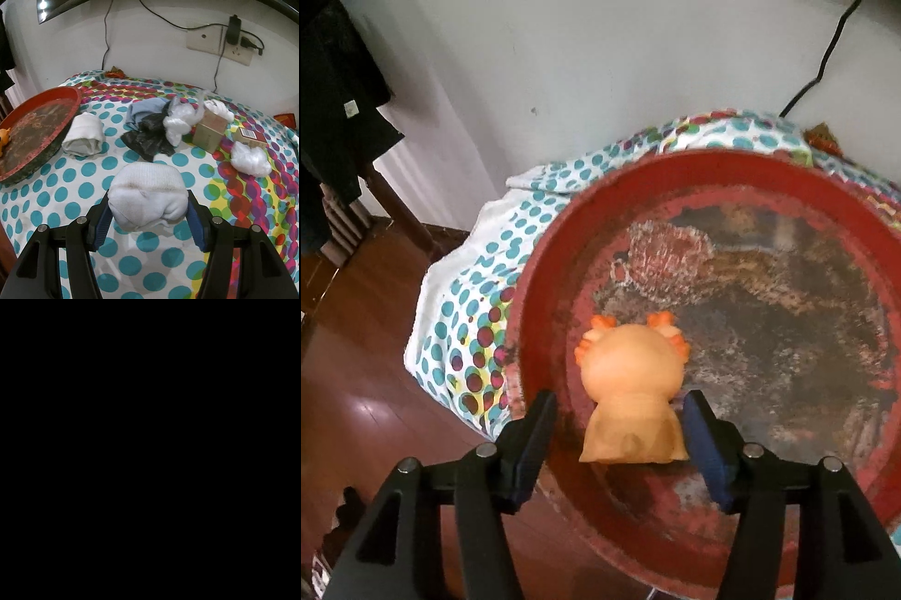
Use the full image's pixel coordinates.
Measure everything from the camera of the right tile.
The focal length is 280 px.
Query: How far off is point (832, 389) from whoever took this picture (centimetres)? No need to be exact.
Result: approximately 13 centimetres
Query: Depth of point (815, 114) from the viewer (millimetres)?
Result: approximately 240 millimetres
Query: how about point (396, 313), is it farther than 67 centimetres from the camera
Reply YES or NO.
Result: YES
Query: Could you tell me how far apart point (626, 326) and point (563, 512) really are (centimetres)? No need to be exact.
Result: approximately 9 centimetres
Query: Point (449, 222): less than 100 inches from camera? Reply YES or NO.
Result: YES
